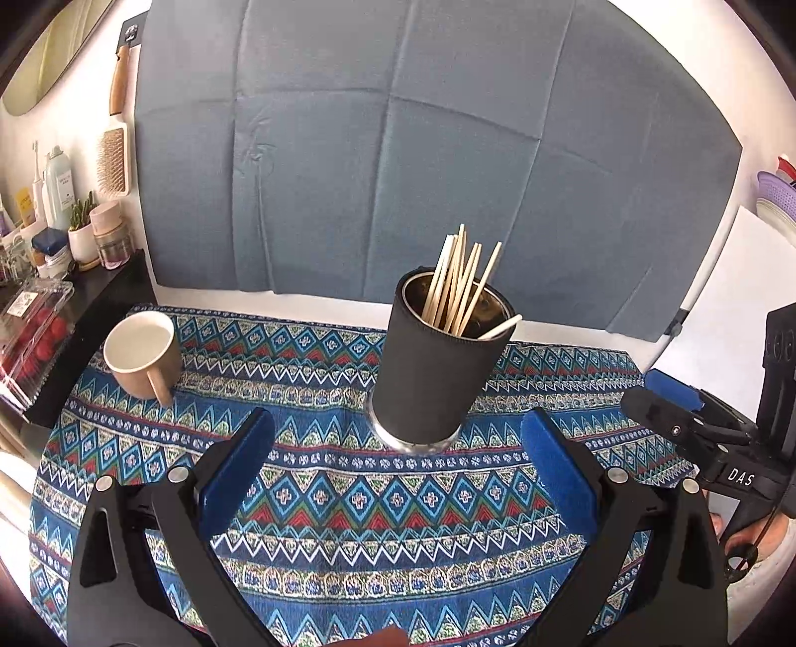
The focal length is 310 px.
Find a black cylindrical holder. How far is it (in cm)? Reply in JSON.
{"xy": [432, 374], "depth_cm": 24.2}
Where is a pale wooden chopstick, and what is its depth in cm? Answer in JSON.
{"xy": [507, 324], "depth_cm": 22.0}
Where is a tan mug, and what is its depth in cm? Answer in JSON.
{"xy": [142, 349], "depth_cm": 27.7}
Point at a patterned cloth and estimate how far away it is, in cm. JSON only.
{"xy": [349, 538], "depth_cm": 22.6}
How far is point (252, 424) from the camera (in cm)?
9.1
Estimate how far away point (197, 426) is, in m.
0.271
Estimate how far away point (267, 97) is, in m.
0.276
